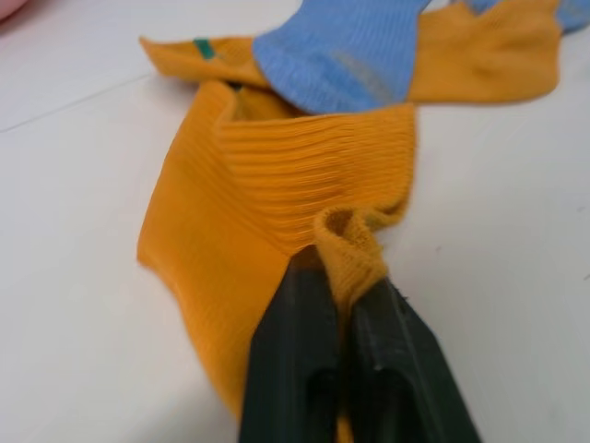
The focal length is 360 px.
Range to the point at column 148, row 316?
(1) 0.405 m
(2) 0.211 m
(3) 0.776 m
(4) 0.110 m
4

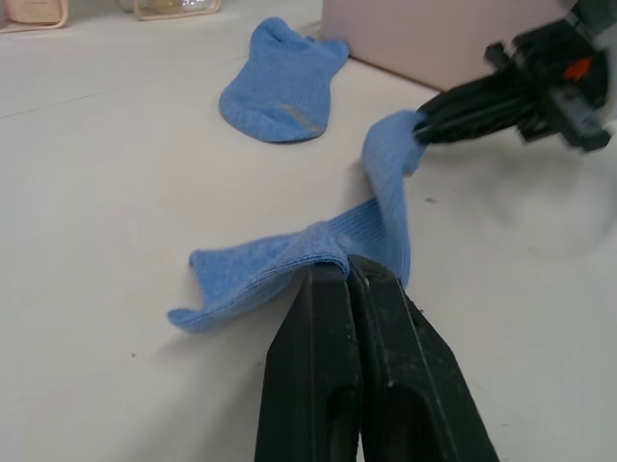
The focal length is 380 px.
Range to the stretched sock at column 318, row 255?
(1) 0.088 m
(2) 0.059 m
1

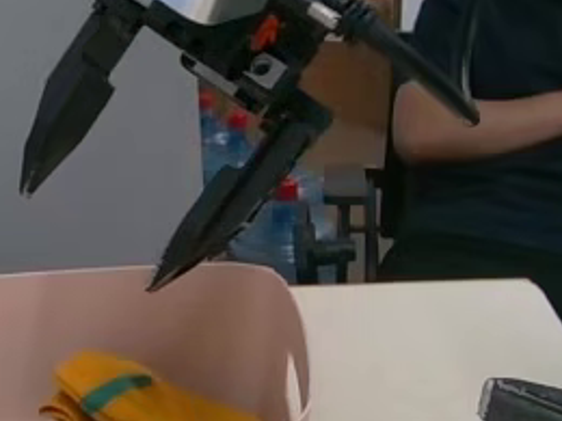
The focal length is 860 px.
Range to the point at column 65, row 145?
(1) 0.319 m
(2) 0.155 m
1

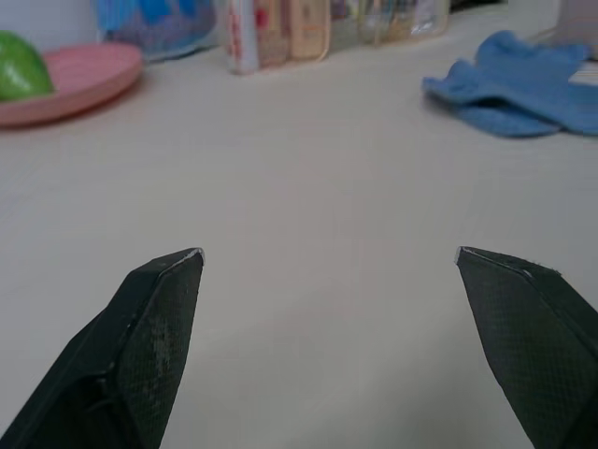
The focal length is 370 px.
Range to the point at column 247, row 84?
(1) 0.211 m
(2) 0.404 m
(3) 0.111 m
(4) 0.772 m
2

